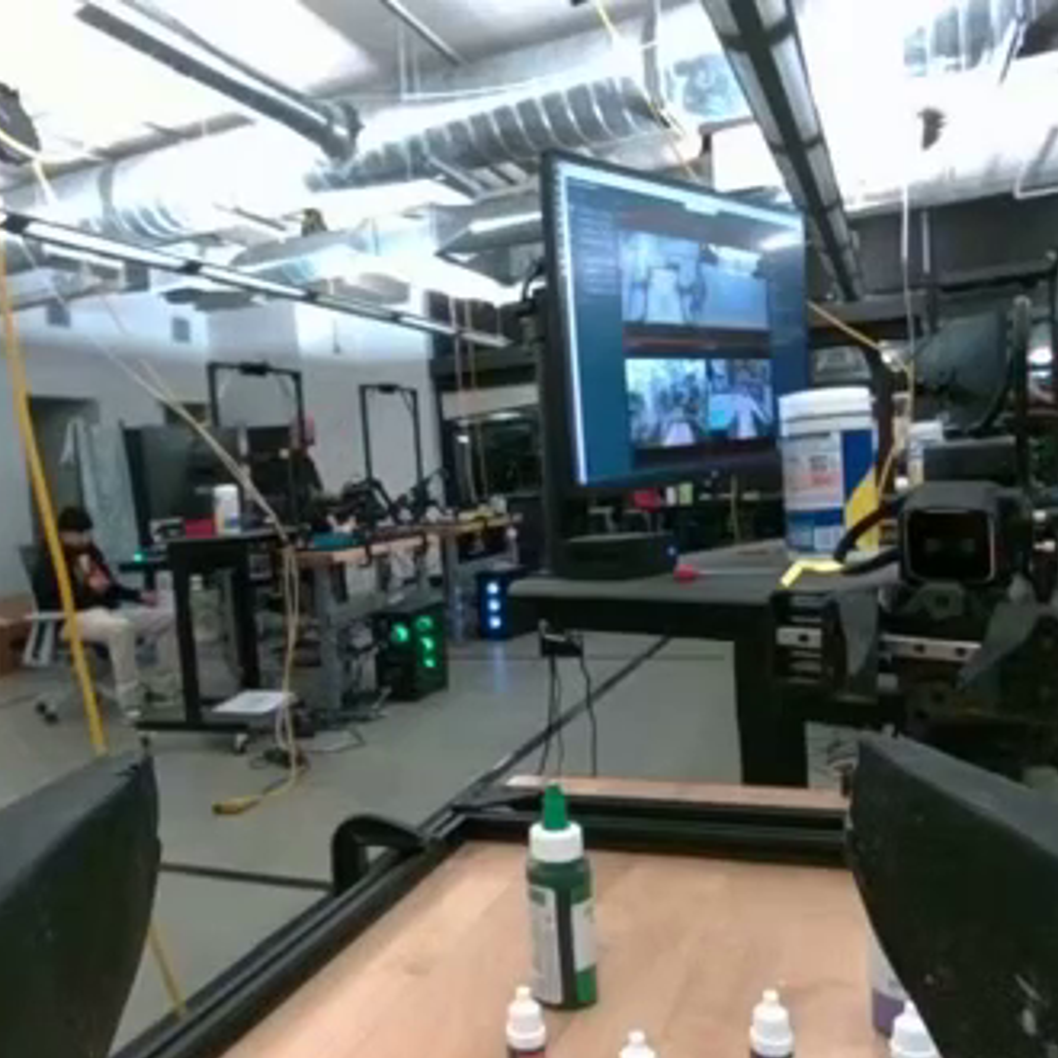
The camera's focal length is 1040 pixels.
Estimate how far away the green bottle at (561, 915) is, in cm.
55.1
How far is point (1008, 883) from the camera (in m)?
0.080
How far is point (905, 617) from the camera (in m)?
0.553
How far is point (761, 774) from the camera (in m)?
1.088
